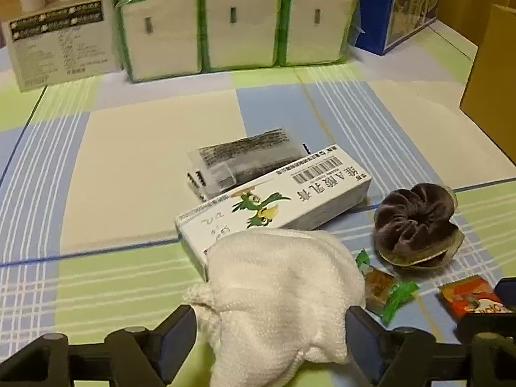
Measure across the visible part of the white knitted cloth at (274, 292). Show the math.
Real span ≈ 6.6 cm
Opposite edges: (257, 229), (296, 370)
Span in pixels = √((296 - 257)² + (370 - 229)²) = 146 px
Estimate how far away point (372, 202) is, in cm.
26.8
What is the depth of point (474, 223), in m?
0.261
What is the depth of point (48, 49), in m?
0.330
